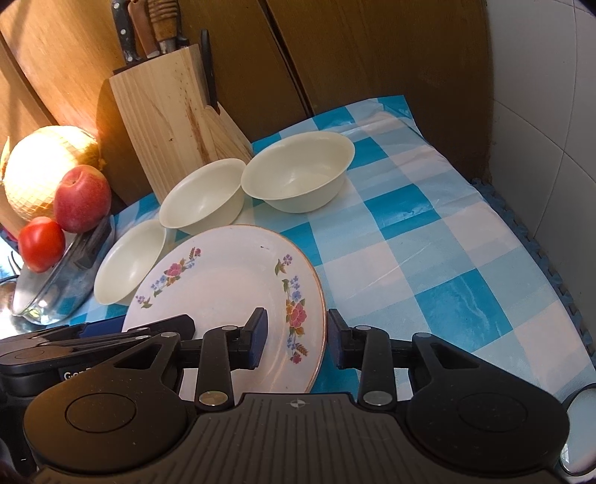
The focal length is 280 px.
Let me check the distance from the wooden knife block at pixel (175, 112) to the point at (86, 420). (Unit: centimetres) Roughly is fine. Return JSON.
=> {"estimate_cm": 34}
Work out how far the wooden knife block at pixel (175, 112) is from the camera's viewpoint. (Unit: centimetres) Roughly is fine. Return JSON.
=> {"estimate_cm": 29}
camera to the point at (431, 124) distance pls
(Unit: centimetres) Roughly is fine. Return JSON.
=> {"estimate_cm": 43}
